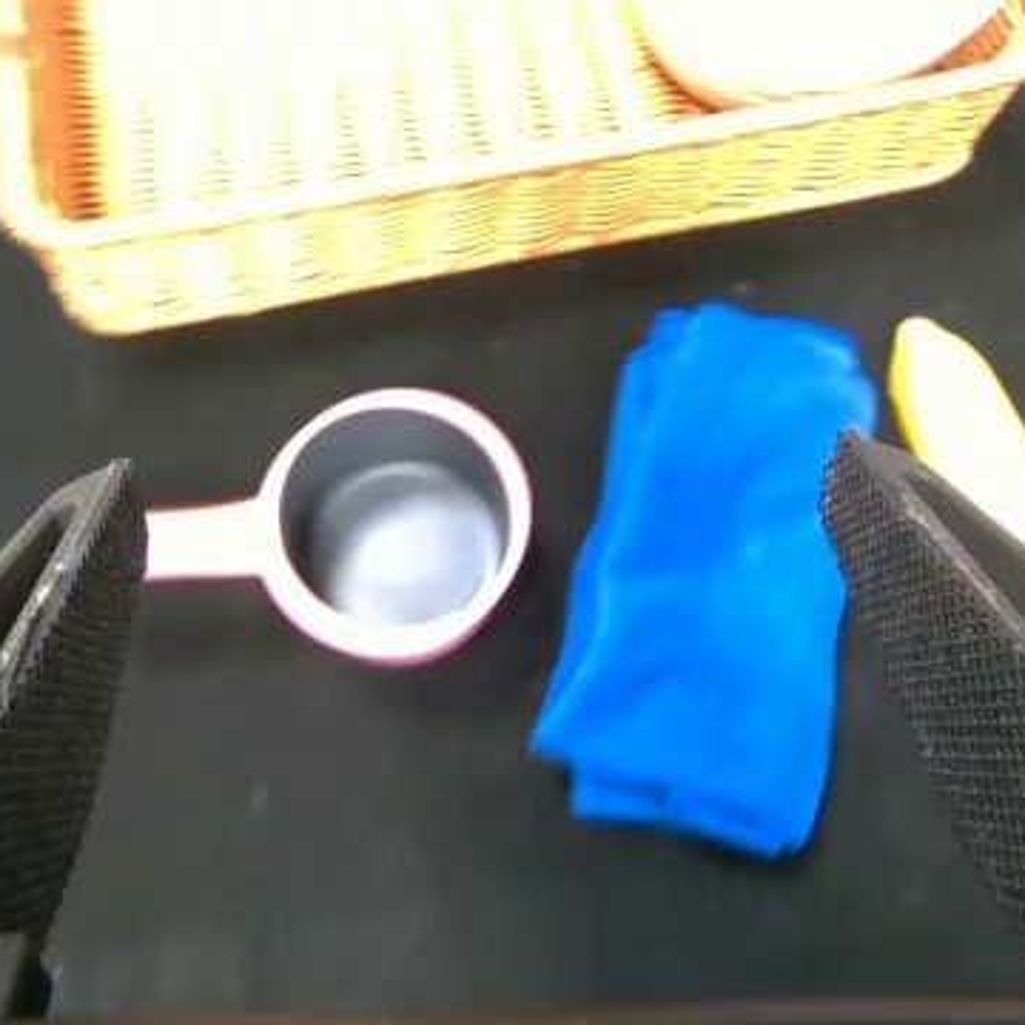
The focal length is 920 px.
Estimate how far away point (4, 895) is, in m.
0.080
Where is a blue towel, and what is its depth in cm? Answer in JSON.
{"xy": [684, 724], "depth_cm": 29.7}
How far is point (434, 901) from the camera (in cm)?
31.7
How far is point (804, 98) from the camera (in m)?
0.336
